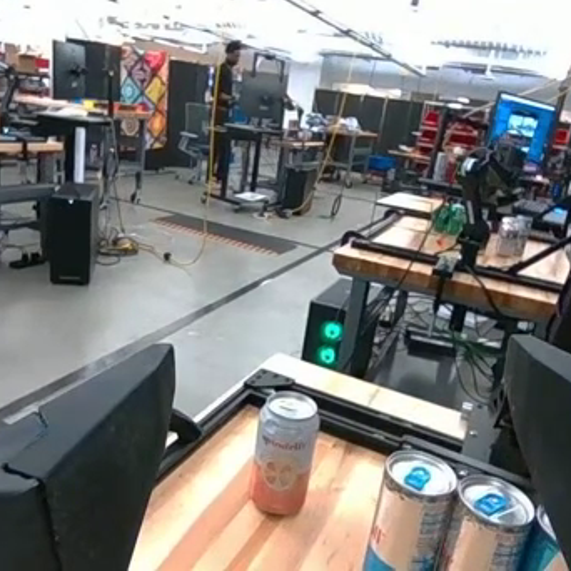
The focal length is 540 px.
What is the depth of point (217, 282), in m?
4.026
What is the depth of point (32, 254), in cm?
383.4
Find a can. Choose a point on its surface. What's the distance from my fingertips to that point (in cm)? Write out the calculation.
Where the fingertips would meet: pixel (328, 369), depth ≈ 11.0 cm
Can: pixel (411, 521), depth ≈ 39.2 cm
Ahead = object depth - fingertip depth = 39.2 - 11.0 = 28.2 cm
Right of the fingertips ≈ 8.7 cm
Down from the fingertips ≈ 16.1 cm
Straight-line distance = √(ahead² + right² + down²) = √(28.2² + 8.7² + 16.1²) = 33.6 cm
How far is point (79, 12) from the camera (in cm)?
552.4
